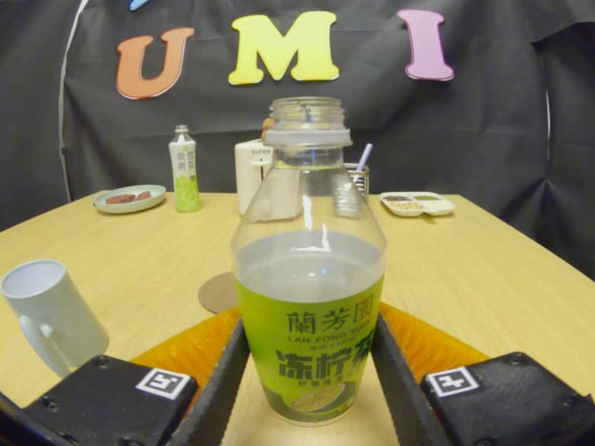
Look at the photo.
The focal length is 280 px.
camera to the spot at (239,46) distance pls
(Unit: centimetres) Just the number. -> 69.3
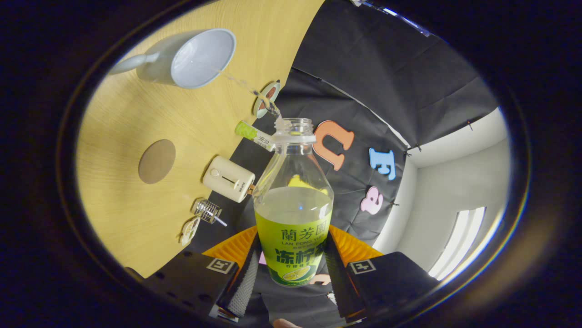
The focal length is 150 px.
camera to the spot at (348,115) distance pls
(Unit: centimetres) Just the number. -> 97.5
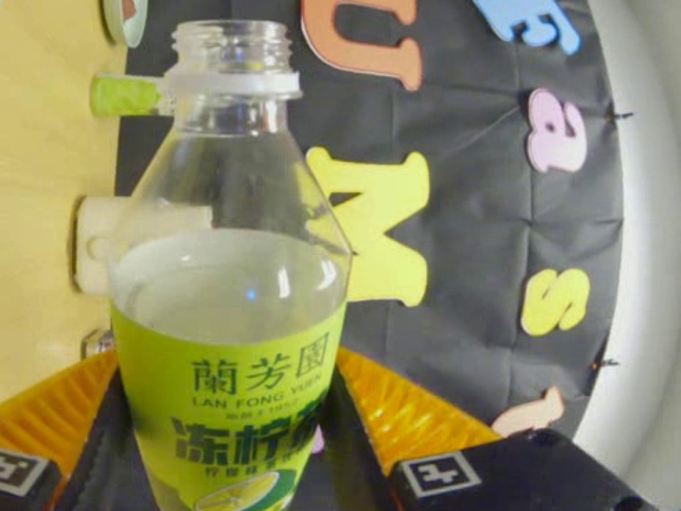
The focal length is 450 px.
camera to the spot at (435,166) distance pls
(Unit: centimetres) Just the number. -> 93.1
